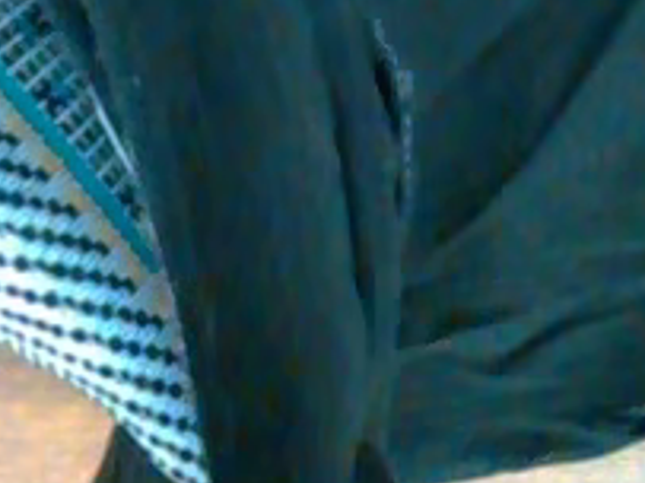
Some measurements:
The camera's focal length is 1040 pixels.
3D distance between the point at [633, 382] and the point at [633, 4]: 0.131m
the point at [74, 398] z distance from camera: 0.352m
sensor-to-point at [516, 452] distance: 0.360m
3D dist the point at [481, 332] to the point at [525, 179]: 0.054m
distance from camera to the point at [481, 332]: 0.357m
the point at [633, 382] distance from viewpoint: 0.362m
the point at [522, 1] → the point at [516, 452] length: 0.155m
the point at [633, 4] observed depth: 0.357m
